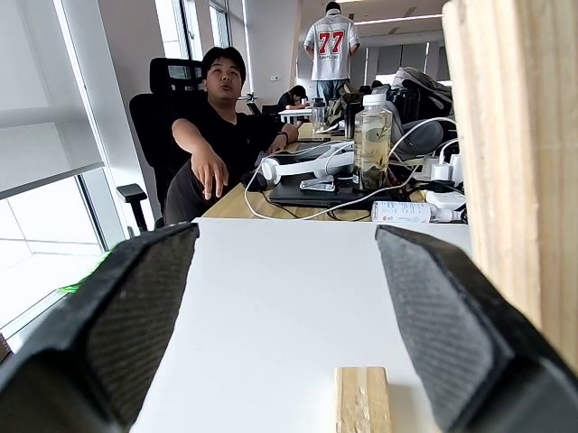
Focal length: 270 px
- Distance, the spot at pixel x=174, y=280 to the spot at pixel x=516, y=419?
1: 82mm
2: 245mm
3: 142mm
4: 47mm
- 1
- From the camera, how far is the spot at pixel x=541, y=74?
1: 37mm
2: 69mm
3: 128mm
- 2
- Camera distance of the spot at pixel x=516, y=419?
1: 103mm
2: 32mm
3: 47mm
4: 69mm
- 3
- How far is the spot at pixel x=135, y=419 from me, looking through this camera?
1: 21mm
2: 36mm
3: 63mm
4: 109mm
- 3
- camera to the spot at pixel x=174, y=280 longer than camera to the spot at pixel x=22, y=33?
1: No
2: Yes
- 1
